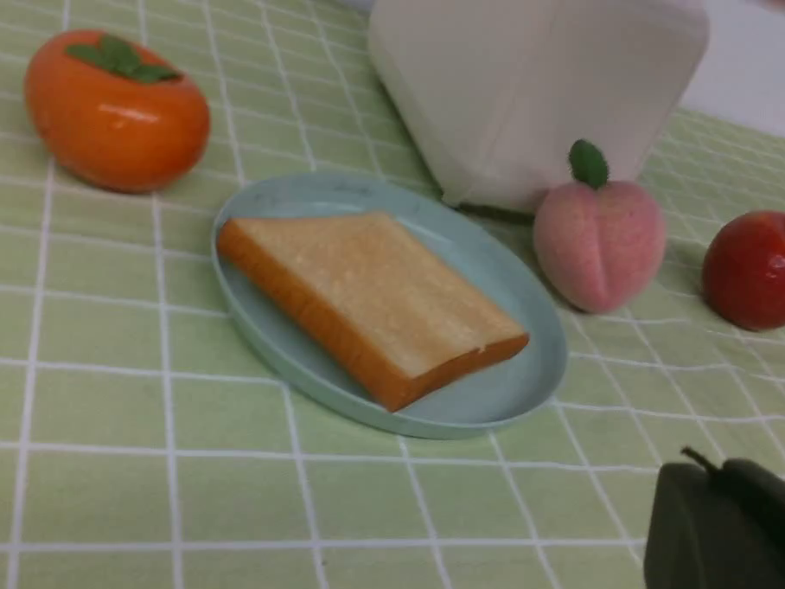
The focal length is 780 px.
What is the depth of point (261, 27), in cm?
63.4
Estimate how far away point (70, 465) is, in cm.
26.1
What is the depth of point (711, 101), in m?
0.952
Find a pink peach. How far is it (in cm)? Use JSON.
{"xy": [596, 226], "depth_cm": 44.8}
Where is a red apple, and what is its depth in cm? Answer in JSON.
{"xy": [769, 260], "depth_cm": 51.8}
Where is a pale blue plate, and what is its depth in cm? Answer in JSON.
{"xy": [497, 394], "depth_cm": 38.2}
